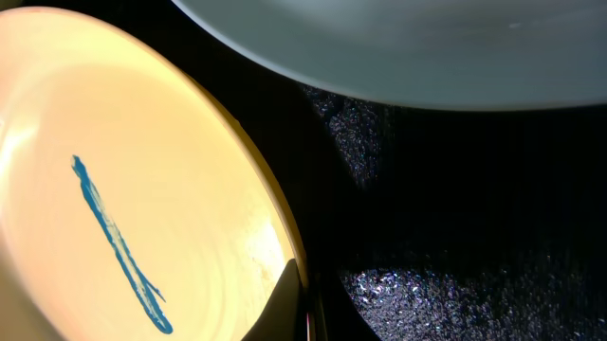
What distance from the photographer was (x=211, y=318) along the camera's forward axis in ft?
0.376

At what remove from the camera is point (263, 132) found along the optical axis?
9.5 centimetres

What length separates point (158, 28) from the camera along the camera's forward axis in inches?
3.83

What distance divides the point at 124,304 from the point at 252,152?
98mm

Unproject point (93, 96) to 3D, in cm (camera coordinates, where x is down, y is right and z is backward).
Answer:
(-2.7, -7.8, -11.4)

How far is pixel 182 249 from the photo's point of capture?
4.40 inches

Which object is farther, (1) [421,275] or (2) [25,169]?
(2) [25,169]

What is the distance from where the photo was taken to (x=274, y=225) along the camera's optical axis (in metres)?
0.095

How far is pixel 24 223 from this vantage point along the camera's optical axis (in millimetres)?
141

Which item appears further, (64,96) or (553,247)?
(64,96)

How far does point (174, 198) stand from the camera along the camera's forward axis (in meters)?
0.108

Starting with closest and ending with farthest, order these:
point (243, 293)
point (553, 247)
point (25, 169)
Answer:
point (553, 247)
point (243, 293)
point (25, 169)

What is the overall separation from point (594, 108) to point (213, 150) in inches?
3.76

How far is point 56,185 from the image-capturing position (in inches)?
5.05

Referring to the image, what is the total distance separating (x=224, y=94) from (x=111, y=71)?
4.7cm

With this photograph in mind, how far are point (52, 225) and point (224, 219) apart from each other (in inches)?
3.57

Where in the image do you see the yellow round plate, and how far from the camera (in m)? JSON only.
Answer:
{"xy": [113, 189], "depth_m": 0.117}

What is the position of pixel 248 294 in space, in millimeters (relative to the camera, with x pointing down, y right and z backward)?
(43, -18, -106)
